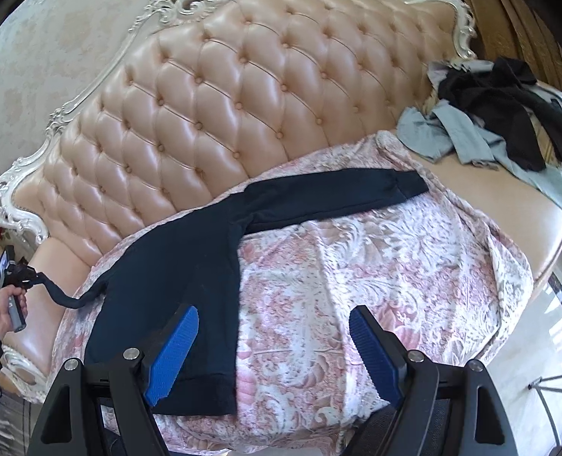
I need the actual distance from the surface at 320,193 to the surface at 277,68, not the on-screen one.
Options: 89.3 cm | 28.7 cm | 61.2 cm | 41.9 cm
41.9 cm
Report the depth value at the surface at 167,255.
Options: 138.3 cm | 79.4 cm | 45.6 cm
45.6 cm
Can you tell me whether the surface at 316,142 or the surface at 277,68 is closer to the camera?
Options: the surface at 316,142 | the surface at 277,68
the surface at 277,68
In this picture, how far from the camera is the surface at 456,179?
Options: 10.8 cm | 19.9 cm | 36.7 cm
36.7 cm
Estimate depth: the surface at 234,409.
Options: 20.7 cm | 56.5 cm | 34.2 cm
20.7 cm
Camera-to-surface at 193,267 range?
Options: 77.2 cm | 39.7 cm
39.7 cm
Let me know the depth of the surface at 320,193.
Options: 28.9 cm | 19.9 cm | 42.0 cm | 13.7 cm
42.0 cm
